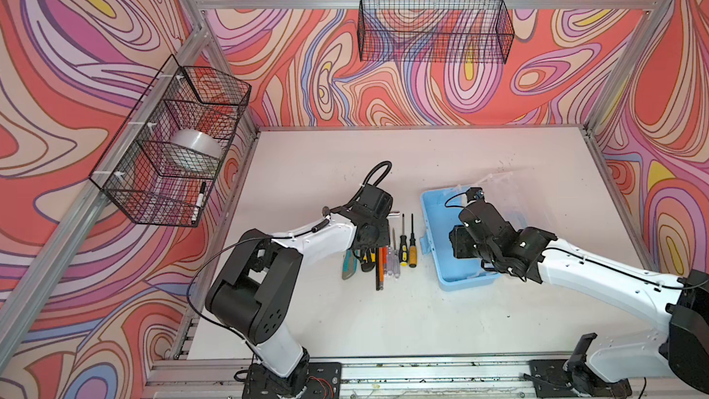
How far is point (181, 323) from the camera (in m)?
0.869
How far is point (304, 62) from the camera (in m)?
1.085
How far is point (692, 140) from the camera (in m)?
0.827
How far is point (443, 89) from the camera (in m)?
1.175
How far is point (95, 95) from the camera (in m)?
0.640
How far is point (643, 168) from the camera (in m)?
1.011
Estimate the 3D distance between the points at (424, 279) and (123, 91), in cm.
77.5
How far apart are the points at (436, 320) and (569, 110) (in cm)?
85.7
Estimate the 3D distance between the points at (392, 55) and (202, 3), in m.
0.516
